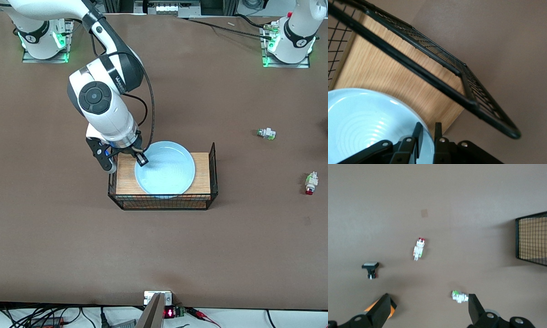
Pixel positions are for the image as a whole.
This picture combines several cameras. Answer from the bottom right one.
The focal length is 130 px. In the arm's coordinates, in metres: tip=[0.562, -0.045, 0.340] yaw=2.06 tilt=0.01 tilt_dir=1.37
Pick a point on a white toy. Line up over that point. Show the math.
White toy: at (419, 248)
Going straight down, the gripper lands at: (435, 255)
Error right in the picture ≈ -0.055 m
Error up in the picture ≈ 0.030 m
Picture right, in the arm's axes = (cos(yaw), sin(yaw)) = (cos(2.06), sin(2.06)) = (-0.470, 0.883)
Picture up, in the arm's axes = (-sin(yaw), cos(yaw)) = (-0.883, -0.470)
Move = error right * picture right + error up * picture up = -0.055 * (-0.470, 0.883) + 0.030 * (-0.883, -0.470) = (-0.001, -0.063) m
New position = tip + move = (0.562, -0.045) + (-0.001, -0.063) = (0.561, -0.108) m
Distance to move = sqrt((-0.001)^2 + (-0.063)^2) = 0.063 m
Lined up before moving (within 0.02 m)? 0.063 >= 0.02, so no
